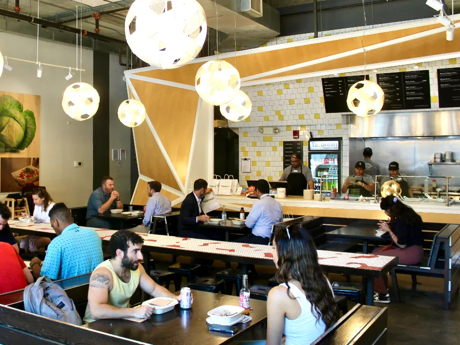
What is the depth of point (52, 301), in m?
2.76
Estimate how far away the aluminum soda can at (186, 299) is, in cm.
304.3
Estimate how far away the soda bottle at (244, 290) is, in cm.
306.8
